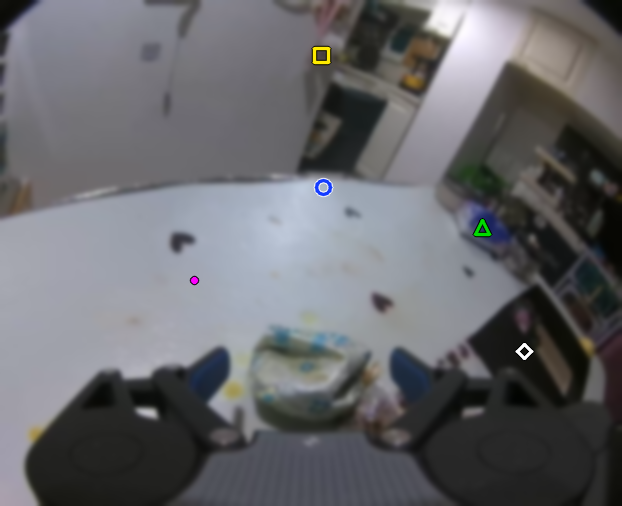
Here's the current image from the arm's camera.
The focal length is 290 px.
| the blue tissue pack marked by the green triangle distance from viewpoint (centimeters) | 52.3 |
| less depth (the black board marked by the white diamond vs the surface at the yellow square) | black board marked by the white diamond |
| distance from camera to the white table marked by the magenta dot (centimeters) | 25.7 |
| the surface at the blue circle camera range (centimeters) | 46.5 |
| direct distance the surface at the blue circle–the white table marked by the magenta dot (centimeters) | 29.2 |
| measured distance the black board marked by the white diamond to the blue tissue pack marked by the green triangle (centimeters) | 34.5 |
